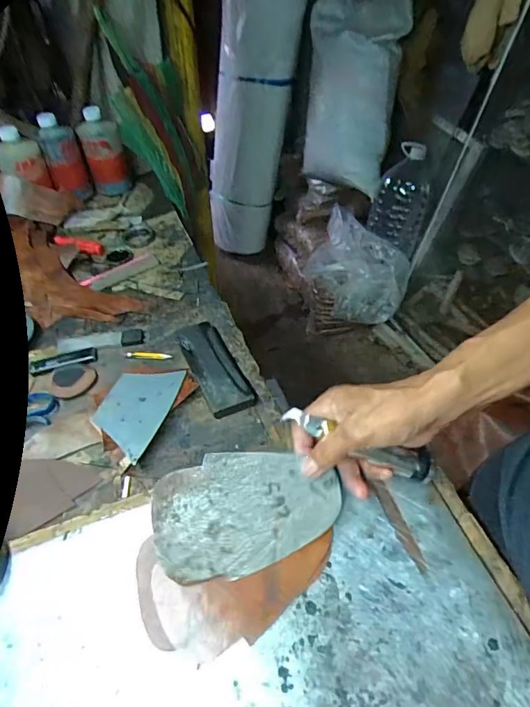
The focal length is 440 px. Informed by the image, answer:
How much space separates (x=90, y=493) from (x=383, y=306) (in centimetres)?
133.1

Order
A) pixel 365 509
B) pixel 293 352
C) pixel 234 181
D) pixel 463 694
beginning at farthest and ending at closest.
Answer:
1. pixel 234 181
2. pixel 293 352
3. pixel 365 509
4. pixel 463 694

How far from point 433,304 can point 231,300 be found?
0.827 metres

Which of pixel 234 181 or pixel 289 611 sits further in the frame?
pixel 234 181

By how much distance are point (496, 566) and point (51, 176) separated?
34.40 inches

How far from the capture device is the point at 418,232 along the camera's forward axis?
5.235ft

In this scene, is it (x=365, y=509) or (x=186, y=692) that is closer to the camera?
(x=186, y=692)

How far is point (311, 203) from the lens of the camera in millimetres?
1759

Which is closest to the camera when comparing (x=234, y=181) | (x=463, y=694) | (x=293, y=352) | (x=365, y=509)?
(x=463, y=694)

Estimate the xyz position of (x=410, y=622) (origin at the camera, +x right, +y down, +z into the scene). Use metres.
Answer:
(0.114, 0.212, 0.349)

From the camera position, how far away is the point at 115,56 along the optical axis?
777 millimetres

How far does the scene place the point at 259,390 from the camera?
0.548 meters

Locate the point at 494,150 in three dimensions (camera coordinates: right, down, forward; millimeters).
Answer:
(726, -641, 1402)

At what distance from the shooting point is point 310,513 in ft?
1.272

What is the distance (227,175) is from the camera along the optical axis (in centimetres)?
186.1

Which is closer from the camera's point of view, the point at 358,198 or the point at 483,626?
the point at 483,626

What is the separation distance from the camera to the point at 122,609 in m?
0.366

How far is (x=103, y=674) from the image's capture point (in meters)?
0.341

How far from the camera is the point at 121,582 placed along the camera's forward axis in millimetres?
378

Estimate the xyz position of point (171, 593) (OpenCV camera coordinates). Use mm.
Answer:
(-78, 200, 370)

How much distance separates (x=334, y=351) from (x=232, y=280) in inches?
21.70

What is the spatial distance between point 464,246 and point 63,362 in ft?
4.937

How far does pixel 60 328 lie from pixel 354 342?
4.168 feet
